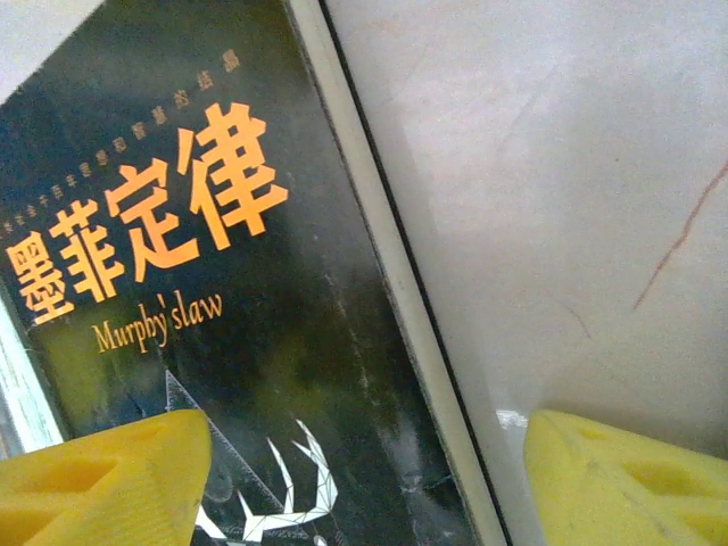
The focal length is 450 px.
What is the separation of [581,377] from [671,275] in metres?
0.024

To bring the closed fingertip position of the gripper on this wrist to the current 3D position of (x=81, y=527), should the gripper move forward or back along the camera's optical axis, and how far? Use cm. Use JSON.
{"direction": "back", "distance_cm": 4.0}

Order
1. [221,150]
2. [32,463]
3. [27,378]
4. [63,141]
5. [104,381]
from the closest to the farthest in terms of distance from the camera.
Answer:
1. [32,463]
2. [221,150]
3. [63,141]
4. [104,381]
5. [27,378]

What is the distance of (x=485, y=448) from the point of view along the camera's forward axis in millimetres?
99

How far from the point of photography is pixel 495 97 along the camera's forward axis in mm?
81

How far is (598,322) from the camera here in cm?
8.2

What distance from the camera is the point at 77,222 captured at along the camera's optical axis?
0.401ft

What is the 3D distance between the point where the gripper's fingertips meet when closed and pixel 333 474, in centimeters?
1.6

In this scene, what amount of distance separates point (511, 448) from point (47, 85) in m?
0.143

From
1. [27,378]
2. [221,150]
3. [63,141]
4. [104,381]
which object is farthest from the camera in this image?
[27,378]

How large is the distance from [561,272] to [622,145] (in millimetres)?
24

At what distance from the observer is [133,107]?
0.101m

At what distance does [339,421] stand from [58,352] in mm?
107

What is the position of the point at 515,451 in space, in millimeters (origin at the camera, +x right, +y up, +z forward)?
(33, -38, 95)

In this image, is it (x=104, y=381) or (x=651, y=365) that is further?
(x=104, y=381)

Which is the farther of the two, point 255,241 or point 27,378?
point 27,378

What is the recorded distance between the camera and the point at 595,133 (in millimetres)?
75

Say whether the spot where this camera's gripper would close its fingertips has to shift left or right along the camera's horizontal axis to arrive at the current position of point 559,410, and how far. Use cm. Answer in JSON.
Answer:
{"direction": "right", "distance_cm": 3.8}

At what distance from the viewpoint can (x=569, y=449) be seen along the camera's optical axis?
7.5 centimetres

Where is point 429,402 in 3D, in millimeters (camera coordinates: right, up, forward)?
(13, -25, 85)

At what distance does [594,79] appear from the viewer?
74 millimetres

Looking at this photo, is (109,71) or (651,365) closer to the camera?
(651,365)

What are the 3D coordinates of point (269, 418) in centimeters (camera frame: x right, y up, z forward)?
(-2.2, -3.4, 10.6)

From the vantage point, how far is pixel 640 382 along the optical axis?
0.081 metres

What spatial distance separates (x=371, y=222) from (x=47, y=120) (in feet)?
0.316

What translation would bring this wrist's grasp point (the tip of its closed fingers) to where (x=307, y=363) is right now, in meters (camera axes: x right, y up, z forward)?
(-0.013, 0.014, 0.002)

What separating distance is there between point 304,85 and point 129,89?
4.7cm
